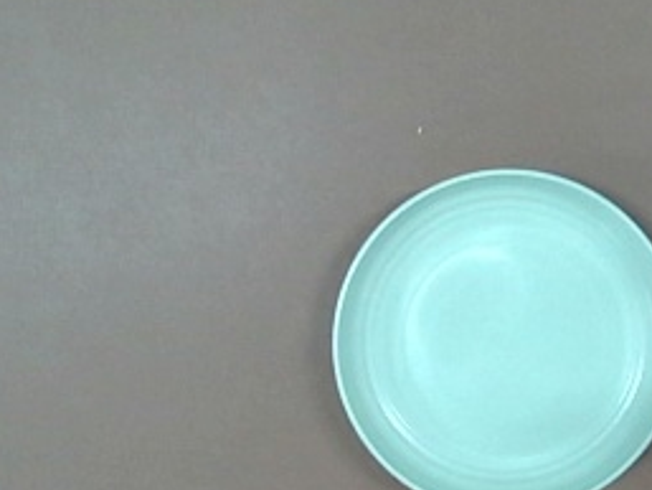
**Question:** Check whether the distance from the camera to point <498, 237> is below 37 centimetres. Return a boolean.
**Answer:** false

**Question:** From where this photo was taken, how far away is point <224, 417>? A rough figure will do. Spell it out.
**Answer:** fifty-six centimetres

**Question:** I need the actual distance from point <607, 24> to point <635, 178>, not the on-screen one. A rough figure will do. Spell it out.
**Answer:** eight centimetres

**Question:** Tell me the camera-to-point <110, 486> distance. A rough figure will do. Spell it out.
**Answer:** fifty-seven centimetres

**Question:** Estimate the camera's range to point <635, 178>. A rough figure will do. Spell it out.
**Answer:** fifty-two centimetres

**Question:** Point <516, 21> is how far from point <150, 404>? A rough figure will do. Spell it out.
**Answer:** twenty-nine centimetres

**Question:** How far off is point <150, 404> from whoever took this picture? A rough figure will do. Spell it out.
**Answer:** fifty-seven centimetres

